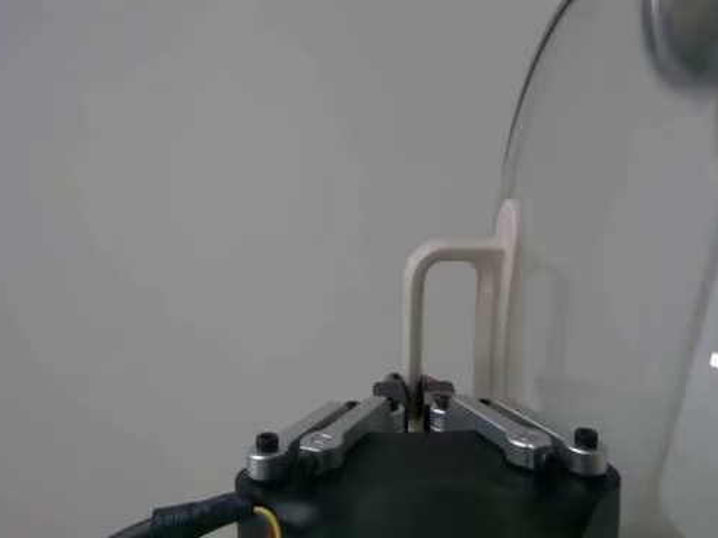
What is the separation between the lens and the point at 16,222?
60.4 centimetres

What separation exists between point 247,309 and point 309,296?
79 millimetres

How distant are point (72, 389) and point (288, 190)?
15.55 inches

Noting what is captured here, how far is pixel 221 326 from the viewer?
1.980ft

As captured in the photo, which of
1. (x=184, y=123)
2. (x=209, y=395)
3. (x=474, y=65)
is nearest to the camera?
(x=474, y=65)

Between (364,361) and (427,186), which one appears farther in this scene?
(364,361)

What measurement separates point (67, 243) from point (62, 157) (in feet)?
0.34

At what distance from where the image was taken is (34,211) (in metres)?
0.60

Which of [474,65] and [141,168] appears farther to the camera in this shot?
[141,168]

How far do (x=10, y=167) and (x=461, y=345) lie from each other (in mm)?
577

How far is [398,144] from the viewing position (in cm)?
53.2

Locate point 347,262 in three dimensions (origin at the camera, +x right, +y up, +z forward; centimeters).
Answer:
(-1.3, 0.8, 56.6)

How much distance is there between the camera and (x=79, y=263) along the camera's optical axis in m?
0.61

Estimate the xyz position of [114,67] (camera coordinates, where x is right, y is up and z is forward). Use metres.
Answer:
(-0.272, 0.225, 0.551)

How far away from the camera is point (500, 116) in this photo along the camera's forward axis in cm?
51.3

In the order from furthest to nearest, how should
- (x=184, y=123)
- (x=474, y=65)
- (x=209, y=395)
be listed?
(x=209, y=395)
(x=184, y=123)
(x=474, y=65)

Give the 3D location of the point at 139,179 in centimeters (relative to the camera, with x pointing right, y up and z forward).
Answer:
(-25.6, 10.5, 57.6)

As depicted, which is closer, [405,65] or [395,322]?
[405,65]

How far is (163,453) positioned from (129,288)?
226mm

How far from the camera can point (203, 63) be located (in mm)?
539

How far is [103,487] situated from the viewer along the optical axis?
0.67 meters

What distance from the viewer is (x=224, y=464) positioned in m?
0.64

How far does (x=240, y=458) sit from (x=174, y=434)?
0.09m
